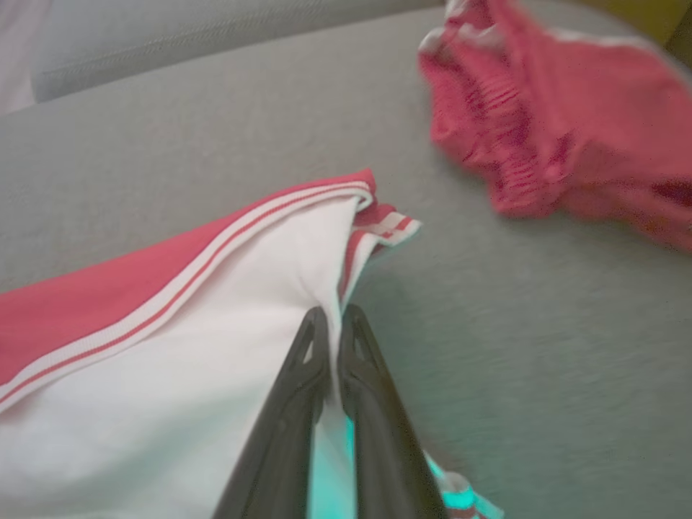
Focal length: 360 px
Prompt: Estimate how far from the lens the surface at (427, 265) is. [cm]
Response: about 18.1 centimetres

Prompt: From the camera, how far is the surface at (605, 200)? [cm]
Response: about 17.1 centimetres

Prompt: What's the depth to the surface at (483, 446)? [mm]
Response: about 140 millimetres

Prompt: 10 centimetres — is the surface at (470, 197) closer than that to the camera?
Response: no

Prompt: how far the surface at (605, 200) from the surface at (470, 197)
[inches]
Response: about 2.4 inches

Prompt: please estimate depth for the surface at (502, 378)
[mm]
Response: about 153 millimetres

